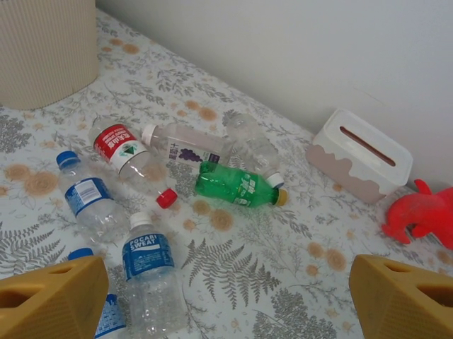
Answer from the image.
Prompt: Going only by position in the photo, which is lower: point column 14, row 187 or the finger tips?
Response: The finger tips

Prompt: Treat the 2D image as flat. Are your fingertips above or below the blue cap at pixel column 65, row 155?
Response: Below

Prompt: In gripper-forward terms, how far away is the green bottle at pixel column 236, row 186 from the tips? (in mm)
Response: Approx. 329 millimeters

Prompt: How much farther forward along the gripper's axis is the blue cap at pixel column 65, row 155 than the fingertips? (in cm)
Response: Approx. 32 centimeters

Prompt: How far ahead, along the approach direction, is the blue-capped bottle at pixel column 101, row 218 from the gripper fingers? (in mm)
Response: Approx. 237 millimeters

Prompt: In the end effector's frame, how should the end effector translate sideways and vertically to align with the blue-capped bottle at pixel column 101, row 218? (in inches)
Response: Left: 7 inches, down: 6 inches

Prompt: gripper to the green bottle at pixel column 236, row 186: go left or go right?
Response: Right

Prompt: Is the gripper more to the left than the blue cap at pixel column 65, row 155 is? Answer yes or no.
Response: No

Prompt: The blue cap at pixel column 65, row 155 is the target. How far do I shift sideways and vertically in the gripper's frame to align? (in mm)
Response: Left: 248 millimeters, down: 97 millimeters

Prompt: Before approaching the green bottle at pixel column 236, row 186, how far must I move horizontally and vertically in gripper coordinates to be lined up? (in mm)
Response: Right: 15 millimeters, down: 157 millimeters

